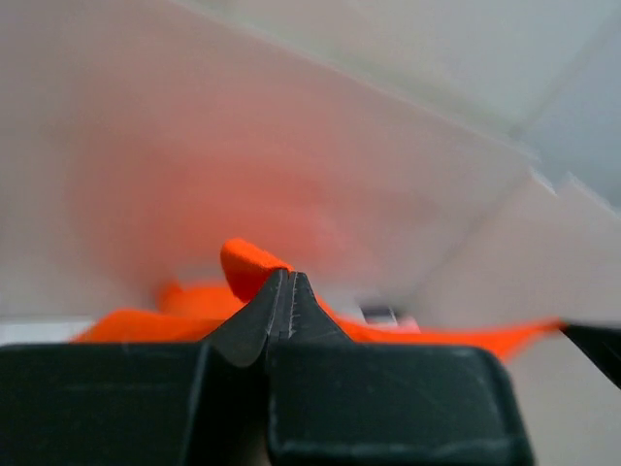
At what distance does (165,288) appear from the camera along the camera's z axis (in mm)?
700

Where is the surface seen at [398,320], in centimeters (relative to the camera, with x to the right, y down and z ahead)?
(27.6, 24.4, 110.3)

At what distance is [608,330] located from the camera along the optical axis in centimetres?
45.7

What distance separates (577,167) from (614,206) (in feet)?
1.23

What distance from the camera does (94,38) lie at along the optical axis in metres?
0.41

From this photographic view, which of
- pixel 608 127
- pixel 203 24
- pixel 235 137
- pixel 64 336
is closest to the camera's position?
pixel 203 24

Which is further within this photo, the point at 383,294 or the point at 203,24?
the point at 383,294

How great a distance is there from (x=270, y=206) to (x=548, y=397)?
2.266 feet

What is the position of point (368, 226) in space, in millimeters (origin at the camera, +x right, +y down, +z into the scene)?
(135, -21, 791)

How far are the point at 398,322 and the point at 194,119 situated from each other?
827mm

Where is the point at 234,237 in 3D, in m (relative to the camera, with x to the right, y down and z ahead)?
(-0.122, 0.001, 0.675)

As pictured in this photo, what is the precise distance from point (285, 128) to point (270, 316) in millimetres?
497

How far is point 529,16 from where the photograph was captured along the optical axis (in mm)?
612

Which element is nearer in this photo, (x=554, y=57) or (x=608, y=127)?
(x=554, y=57)

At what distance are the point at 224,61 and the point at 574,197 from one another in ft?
2.38

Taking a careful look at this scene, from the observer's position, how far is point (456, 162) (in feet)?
2.44

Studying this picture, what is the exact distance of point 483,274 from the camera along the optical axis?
0.92 m

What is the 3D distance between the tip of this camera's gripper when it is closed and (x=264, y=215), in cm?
52.2

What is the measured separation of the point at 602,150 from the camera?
37.90 inches

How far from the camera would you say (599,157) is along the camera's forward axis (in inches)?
38.65

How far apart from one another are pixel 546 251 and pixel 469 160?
266mm

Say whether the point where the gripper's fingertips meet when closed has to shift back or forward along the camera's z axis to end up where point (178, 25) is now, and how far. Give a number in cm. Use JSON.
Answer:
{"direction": "forward", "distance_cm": 27.9}

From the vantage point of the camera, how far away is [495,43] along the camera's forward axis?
62.7 centimetres

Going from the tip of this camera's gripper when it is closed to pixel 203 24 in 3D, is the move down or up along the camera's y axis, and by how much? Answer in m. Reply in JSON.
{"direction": "up", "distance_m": 0.262}

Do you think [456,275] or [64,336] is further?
[456,275]

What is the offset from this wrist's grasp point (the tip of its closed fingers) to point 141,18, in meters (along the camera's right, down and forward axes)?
(-0.173, -0.256, 0.265)

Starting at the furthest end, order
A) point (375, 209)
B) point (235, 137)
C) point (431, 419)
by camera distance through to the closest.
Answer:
1. point (375, 209)
2. point (235, 137)
3. point (431, 419)
